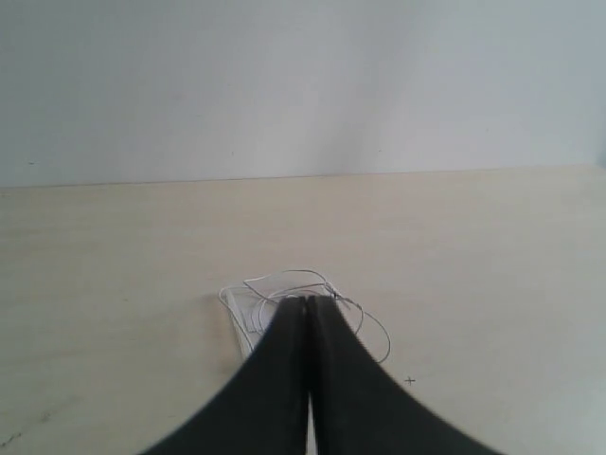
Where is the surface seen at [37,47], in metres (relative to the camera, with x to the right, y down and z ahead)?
(-0.290, -0.174, 0.517)

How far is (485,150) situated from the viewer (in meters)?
0.86

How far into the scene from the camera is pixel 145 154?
0.63m

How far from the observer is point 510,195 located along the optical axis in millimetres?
802

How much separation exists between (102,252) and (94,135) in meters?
0.17

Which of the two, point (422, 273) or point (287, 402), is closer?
point (287, 402)

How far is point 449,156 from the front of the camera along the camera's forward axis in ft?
2.75

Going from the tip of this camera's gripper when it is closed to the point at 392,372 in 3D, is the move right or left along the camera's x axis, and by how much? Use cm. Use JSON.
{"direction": "right", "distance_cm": 8.3}

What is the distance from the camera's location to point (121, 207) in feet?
1.96

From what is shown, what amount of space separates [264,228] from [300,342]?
1.691 feet

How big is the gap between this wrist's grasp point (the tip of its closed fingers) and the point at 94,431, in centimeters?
30.3

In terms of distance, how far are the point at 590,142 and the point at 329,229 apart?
0.66 metres

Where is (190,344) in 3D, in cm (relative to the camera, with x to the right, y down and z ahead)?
(-10.1, 12.6, 42.7)

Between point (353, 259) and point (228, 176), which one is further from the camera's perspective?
point (228, 176)

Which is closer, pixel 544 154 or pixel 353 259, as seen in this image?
pixel 353 259

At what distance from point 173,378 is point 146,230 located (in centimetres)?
21.9

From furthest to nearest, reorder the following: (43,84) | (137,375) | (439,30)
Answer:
(439,30)
(43,84)
(137,375)

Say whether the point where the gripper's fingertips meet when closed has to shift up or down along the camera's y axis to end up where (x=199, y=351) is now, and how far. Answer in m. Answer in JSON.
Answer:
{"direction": "down", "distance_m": 0.098}

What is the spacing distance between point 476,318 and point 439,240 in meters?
0.15

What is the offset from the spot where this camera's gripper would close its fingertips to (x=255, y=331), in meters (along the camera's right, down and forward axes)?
(-0.046, 0.089, 0.332)

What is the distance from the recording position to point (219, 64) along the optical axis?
600mm

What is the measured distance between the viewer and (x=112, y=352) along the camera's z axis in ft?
1.33

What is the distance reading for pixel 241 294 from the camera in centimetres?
49.2

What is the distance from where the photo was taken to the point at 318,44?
2.072ft

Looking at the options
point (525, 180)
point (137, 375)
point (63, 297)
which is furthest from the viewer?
point (525, 180)

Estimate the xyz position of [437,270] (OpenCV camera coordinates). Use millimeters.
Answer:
(170, 80, 583)

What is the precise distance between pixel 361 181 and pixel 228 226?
0.26 metres
